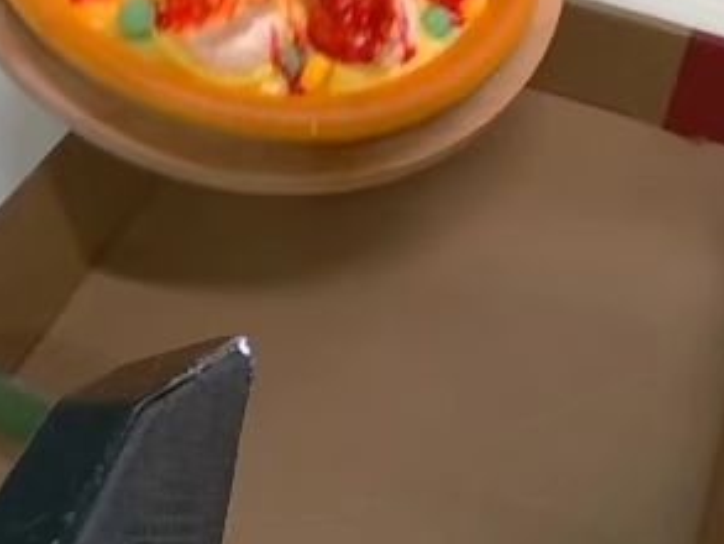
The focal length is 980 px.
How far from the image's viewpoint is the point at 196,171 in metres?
0.27

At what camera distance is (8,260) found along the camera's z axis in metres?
0.31

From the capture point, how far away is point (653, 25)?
0.34 meters

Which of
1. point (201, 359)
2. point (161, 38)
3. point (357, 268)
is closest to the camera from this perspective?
point (201, 359)

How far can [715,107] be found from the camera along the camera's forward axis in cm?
35.1

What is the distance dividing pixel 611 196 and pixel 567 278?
0.140 feet

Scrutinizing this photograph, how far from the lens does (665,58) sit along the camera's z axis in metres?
0.35

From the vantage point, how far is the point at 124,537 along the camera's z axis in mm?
71

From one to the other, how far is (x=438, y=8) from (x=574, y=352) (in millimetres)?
116

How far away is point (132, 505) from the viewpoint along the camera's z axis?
0.07 m

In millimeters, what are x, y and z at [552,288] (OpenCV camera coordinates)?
(65, 5, 327)

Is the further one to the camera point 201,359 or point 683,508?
point 683,508

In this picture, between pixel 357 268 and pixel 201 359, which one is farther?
pixel 357 268

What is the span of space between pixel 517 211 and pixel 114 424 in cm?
28.4

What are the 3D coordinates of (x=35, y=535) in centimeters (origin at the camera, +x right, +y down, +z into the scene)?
(-2.1, 1.7, 6.5)

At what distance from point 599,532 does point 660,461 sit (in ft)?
0.10

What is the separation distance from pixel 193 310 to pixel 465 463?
4.04 inches

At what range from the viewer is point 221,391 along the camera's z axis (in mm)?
93

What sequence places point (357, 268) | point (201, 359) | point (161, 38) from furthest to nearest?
point (357, 268)
point (161, 38)
point (201, 359)

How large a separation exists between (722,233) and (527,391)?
0.10 metres

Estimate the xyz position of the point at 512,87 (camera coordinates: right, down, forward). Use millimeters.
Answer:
(47, -58, 302)

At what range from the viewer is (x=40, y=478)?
0.234 ft
